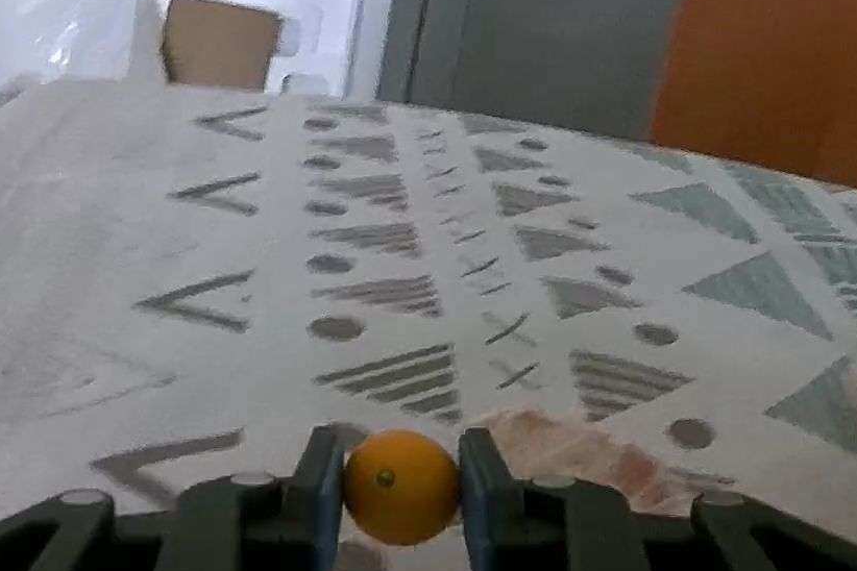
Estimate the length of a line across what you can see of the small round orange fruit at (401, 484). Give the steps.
Actual size: about 2.1 cm
Endpoints: (401, 430), (401, 547)
Size in pixels = 547 - 430 = 117 px
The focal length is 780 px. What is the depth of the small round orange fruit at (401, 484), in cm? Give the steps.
Depth = focal length * actual size / size in pixels = 780 * 2.1 / 117 = 14.0 cm
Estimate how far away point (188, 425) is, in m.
0.233
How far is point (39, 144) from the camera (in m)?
0.377
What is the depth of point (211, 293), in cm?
29.2
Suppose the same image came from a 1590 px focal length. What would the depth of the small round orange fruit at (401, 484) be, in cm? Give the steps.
Depth = focal length * actual size / size in pixels = 1590 * 2.1 / 117 = 28.5 cm
